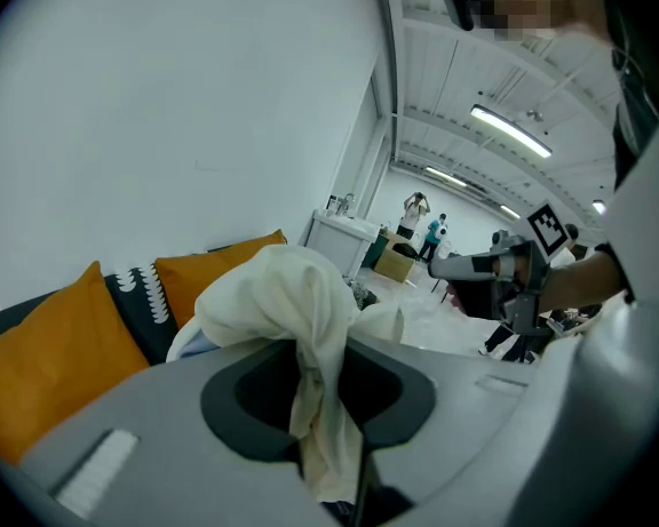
The estimated depth of the spot at (436, 305) from the camera is 2.61 metres.
From where the picture was taken, the spot at (441, 118) is about 2.09 metres away.
From the viewpoint of this photo, the spot at (398, 180) is 4.86 metres away.
